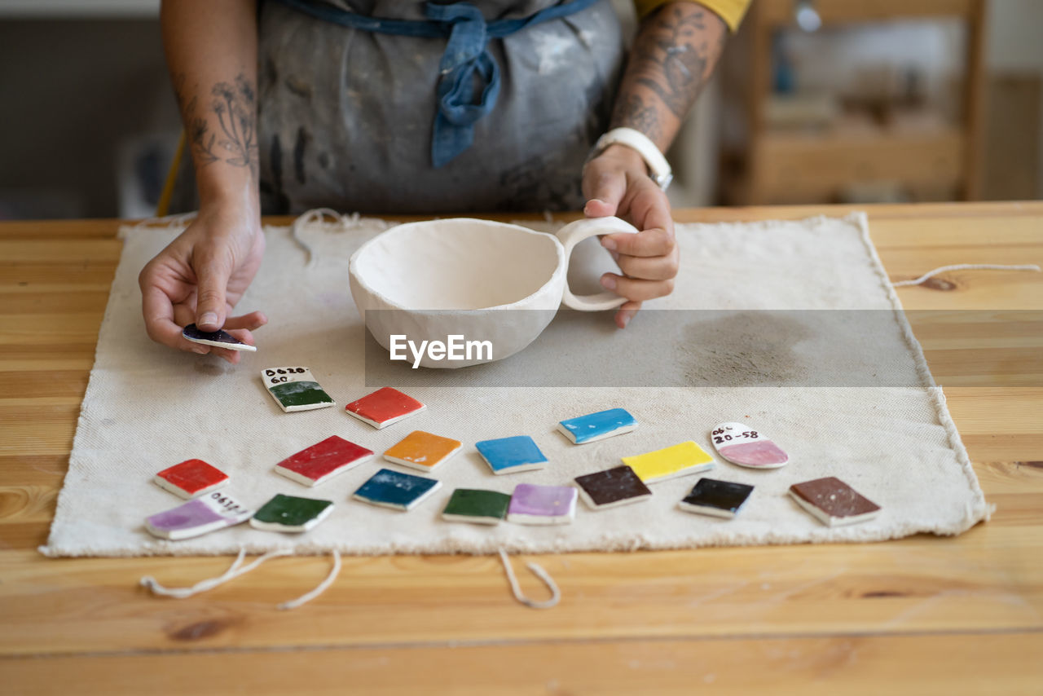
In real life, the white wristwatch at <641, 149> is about 68 mm long.
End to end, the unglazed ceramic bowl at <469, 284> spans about 222 mm.
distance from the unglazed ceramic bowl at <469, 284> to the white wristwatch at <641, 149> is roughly 214 mm
